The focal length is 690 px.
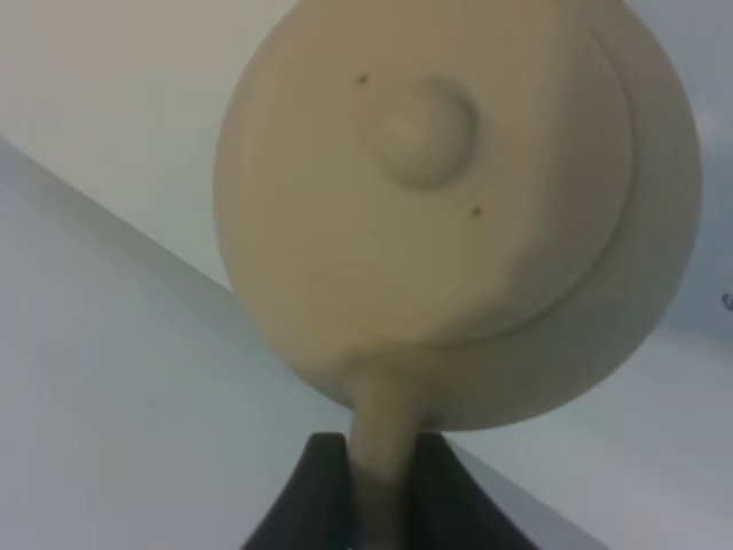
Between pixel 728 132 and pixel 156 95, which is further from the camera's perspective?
pixel 156 95

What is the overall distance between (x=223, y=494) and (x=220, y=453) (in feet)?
0.07

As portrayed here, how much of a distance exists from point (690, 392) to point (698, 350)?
0.071ft

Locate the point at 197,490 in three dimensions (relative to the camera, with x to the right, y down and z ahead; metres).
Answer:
(-0.090, 0.118, 0.376)

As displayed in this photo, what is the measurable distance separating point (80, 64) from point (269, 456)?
22.0 centimetres

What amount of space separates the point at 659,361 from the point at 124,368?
10.55 inches

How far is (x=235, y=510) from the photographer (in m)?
0.38

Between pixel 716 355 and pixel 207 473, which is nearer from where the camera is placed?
pixel 716 355

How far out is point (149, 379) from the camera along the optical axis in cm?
38.0

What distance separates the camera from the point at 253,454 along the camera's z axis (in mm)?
383

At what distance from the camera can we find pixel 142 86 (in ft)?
1.03

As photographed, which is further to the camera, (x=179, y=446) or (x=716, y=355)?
(x=179, y=446)

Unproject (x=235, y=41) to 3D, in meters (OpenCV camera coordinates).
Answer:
(-0.051, -0.091, 0.277)

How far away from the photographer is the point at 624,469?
0.31 meters

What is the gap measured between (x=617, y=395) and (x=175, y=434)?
8.97 inches

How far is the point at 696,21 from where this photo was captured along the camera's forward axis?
0.666 feet

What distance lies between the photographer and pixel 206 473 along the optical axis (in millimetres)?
378

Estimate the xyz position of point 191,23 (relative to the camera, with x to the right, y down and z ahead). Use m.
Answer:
(-0.070, -0.100, 0.285)

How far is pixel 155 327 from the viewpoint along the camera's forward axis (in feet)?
1.25

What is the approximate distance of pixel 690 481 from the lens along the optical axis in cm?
29.9

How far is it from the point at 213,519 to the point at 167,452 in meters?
0.04
